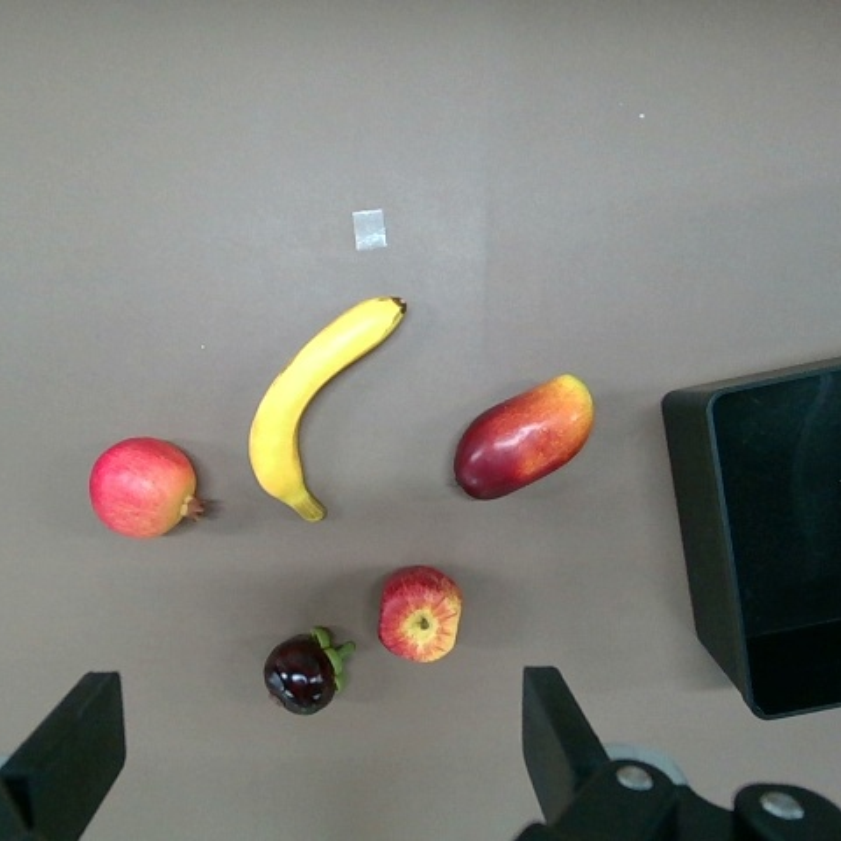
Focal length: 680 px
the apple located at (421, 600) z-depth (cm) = 51
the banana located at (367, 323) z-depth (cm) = 51
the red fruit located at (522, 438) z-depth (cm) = 50
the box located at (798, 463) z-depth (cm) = 55
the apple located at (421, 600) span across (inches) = 2
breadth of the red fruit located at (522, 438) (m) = 0.06
